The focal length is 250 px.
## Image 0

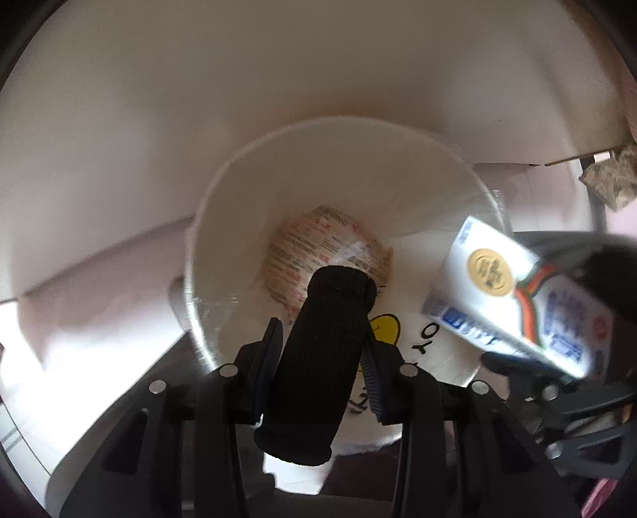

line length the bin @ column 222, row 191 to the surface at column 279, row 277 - 25.5 centimetres
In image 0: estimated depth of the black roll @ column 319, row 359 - 8.5 centimetres
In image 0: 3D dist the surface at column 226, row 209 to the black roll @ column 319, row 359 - 11.3 centimetres
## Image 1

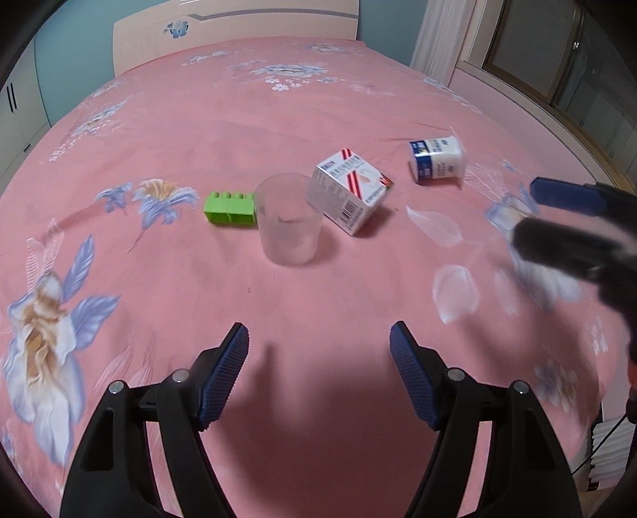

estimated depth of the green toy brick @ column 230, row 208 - 18.0 centimetres
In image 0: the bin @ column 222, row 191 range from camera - 13.3 centimetres
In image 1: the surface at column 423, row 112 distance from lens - 40.9 centimetres
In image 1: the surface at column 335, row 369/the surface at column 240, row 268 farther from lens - the surface at column 240, row 268
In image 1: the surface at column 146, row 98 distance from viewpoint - 41.0 centimetres
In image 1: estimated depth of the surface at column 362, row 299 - 17.3 centimetres
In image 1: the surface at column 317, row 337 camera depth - 15.4 centimetres
